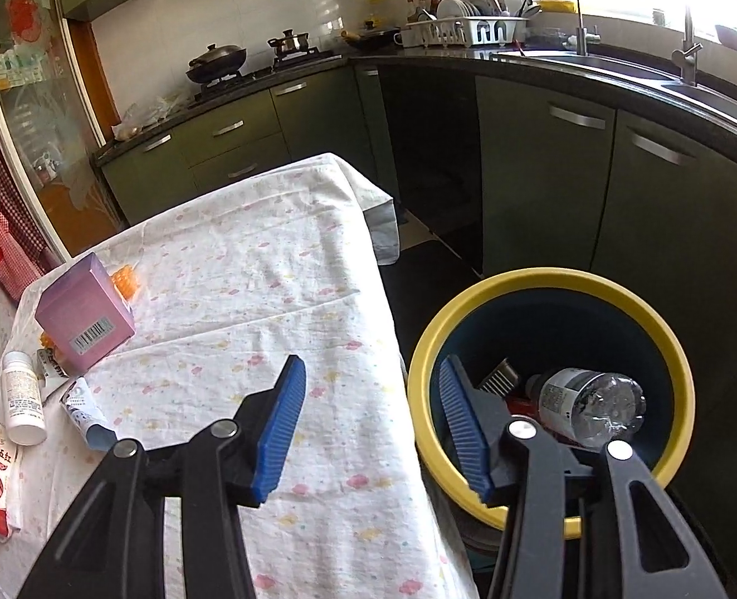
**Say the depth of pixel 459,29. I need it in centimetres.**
Estimated at 87.9cm.

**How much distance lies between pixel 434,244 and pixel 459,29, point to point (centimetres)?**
approx 85.5cm

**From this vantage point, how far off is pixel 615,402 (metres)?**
It's about 0.194m away.

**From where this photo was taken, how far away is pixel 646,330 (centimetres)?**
It's about 22.4cm away.

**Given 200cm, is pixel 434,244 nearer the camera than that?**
Yes.

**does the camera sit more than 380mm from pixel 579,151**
Yes.

